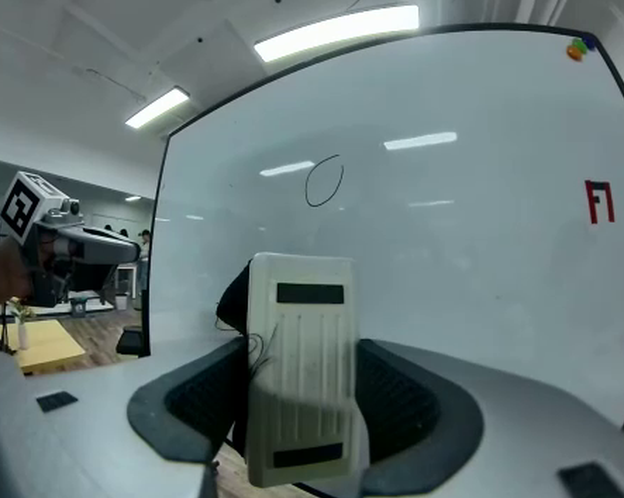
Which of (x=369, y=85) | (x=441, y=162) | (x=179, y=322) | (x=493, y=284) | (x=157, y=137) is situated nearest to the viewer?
(x=493, y=284)

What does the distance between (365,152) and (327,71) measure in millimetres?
216

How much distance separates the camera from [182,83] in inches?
89.04

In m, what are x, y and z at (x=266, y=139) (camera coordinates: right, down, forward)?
(-0.092, -0.227, 0.404)

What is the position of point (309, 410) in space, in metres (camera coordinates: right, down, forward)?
(-0.001, 0.074, 0.085)

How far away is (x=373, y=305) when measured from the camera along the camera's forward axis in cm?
28.9

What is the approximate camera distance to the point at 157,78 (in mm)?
2041

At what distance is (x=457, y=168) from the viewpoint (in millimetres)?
246

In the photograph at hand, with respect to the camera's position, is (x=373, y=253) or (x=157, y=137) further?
(x=157, y=137)

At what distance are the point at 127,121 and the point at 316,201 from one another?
3365mm

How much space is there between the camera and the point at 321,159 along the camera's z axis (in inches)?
13.44

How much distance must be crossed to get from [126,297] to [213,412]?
4946 mm

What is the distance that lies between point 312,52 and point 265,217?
8.777 ft

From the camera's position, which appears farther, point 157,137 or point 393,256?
point 157,137

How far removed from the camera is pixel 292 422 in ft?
0.27

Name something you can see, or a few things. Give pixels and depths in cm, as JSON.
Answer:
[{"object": "white eraser", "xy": [300, 363], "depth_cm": 9.0}]

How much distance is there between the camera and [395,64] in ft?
0.94

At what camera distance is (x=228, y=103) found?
0.49 m
